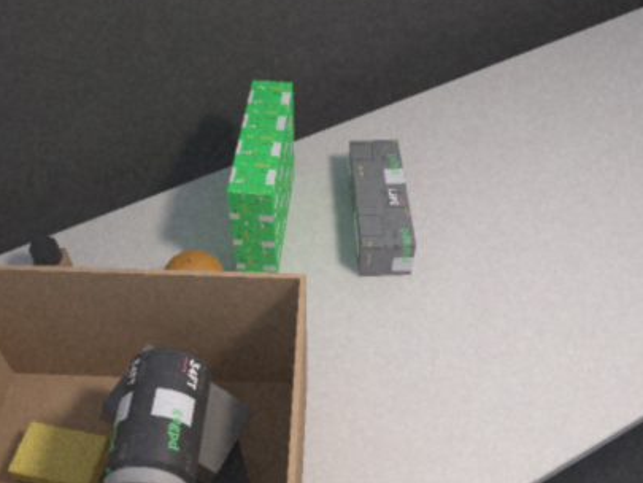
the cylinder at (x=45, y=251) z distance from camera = 95 cm
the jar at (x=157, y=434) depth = 62 cm
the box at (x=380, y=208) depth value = 100 cm
